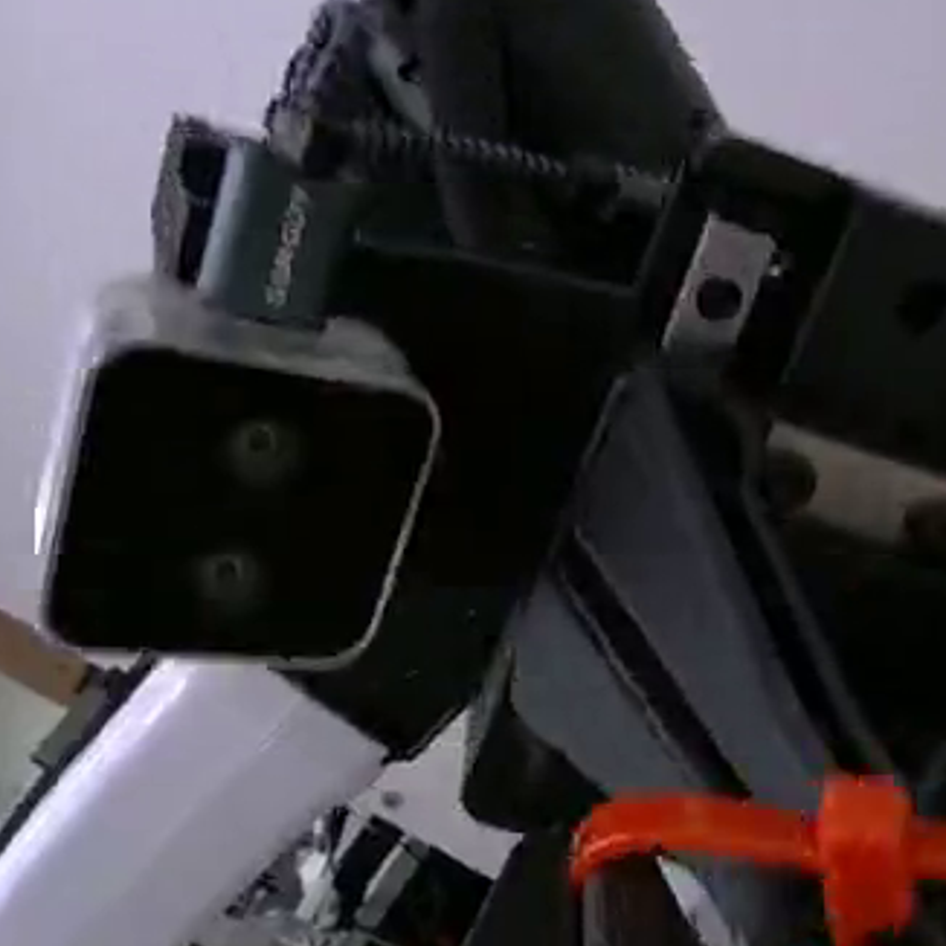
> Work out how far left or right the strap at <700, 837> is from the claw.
right 0.4 inches
